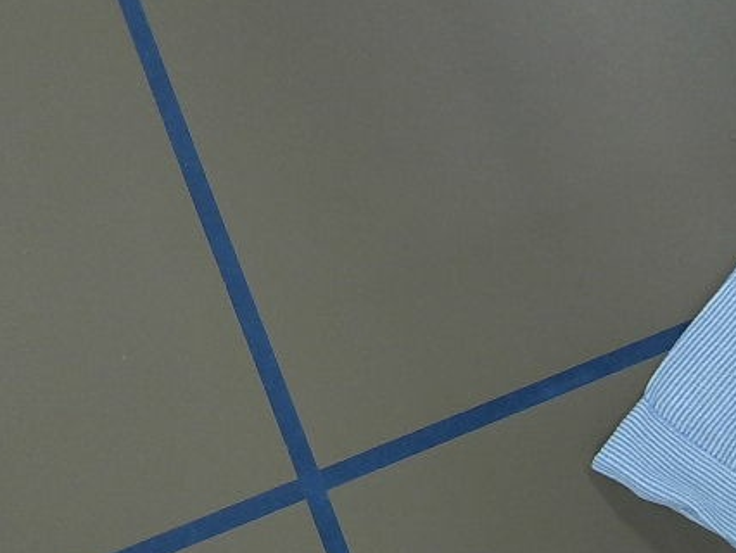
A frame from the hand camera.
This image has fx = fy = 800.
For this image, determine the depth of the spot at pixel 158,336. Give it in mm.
379 mm.
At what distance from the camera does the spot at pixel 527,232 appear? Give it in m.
0.39 m.
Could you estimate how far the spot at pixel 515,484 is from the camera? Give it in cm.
36 cm.
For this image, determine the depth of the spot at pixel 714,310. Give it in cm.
38 cm.
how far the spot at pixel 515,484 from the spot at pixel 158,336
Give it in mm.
180 mm.
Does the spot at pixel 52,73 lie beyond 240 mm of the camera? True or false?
True.
